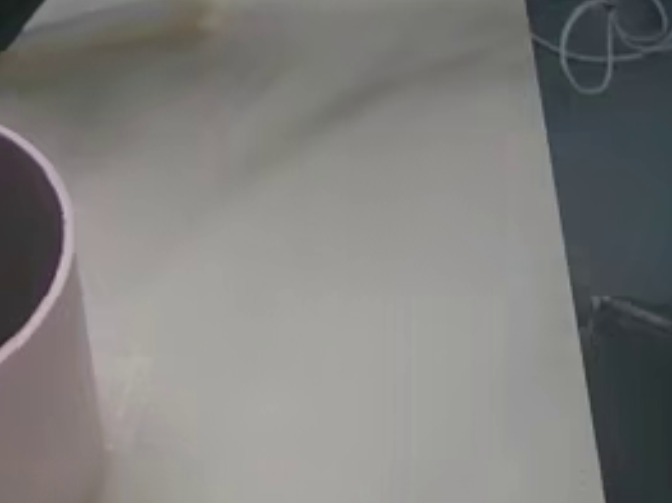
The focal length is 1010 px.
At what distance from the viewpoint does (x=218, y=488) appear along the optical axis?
269mm

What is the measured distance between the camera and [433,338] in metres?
0.307

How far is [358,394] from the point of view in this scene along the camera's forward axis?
292mm

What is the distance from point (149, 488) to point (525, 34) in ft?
0.749

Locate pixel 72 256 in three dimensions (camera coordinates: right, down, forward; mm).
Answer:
(-53, 1, 197)

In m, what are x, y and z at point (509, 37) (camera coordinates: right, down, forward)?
(0.064, -0.081, 0.393)

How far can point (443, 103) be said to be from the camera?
369mm

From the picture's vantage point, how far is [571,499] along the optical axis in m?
0.279

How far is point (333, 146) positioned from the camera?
1.158ft

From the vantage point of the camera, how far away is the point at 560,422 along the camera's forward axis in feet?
0.963

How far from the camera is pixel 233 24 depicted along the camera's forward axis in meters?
0.387

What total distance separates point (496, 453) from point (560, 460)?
0.017 m

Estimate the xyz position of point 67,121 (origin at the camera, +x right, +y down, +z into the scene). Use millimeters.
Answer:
(-95, -47, 350)

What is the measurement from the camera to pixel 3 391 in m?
0.188

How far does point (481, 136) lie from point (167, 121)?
109 mm
